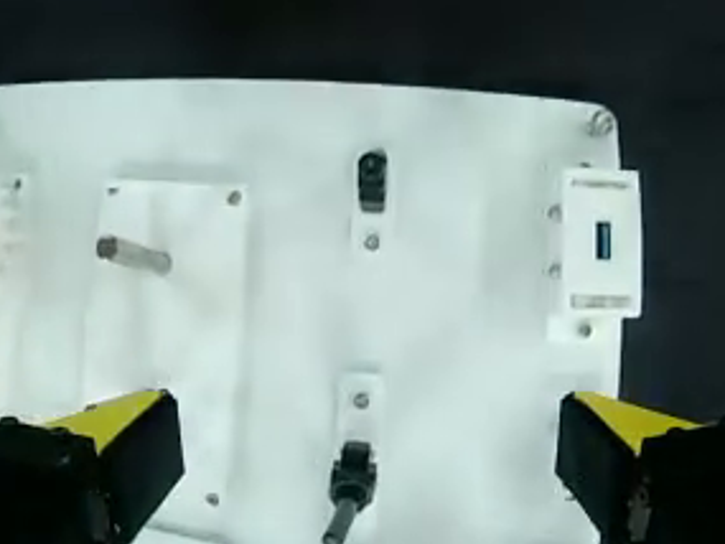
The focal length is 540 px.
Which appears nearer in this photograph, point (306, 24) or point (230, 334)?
point (230, 334)

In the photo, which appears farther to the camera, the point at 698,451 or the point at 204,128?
the point at 204,128

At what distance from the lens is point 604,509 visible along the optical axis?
0.288 ft

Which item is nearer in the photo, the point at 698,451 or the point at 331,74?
the point at 698,451

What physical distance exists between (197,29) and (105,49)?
46 millimetres

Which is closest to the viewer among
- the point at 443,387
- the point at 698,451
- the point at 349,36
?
the point at 698,451

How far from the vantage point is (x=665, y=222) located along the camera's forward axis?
0.189 meters

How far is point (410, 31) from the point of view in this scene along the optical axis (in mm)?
203

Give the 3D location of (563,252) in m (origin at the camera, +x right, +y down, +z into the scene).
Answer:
(0.065, -0.005, 0.166)

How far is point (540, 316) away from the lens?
18.3 centimetres

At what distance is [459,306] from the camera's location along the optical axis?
0.185 m

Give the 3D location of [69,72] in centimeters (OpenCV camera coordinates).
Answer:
(-13.6, -8.8, 20.9)

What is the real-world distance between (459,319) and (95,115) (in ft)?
0.547

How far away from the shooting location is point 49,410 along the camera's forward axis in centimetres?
18.8

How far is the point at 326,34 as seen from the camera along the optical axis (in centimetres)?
20.4

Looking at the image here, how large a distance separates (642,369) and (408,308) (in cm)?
9.4

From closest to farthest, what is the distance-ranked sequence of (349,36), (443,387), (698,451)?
(698,451), (443,387), (349,36)

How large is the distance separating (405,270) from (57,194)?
145mm

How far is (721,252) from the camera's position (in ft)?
0.613

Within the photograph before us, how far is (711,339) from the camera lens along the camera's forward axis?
0.603ft

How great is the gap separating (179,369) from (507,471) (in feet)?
0.399

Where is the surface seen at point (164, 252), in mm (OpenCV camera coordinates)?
(-72, -6, 187)

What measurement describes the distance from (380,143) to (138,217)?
0.094 meters
